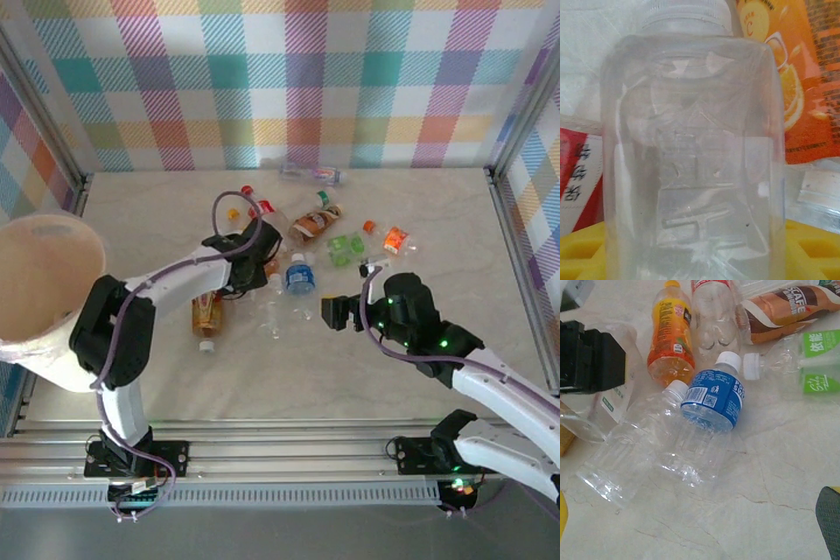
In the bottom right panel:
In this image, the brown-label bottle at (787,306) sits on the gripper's right.
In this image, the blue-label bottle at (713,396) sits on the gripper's right.
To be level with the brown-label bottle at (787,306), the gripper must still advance 10.3 inches.
